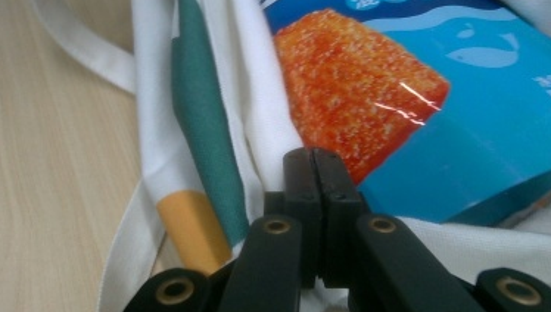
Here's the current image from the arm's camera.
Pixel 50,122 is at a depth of 20 centimetres.
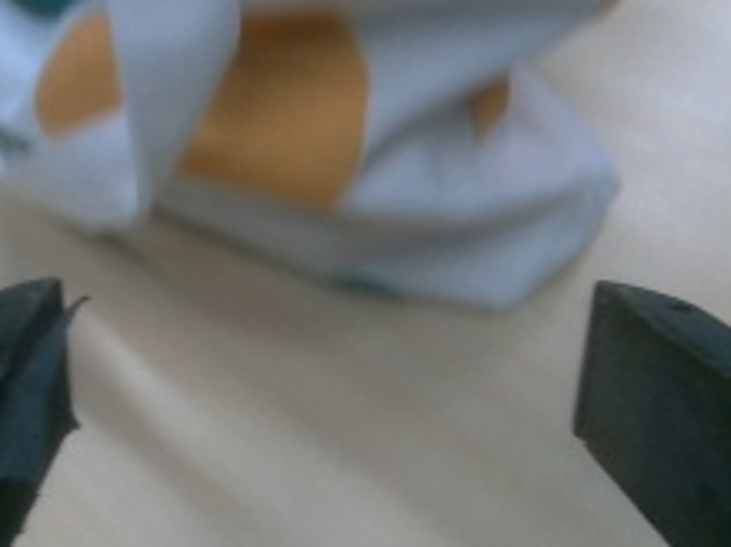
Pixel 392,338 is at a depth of 23 centimetres.
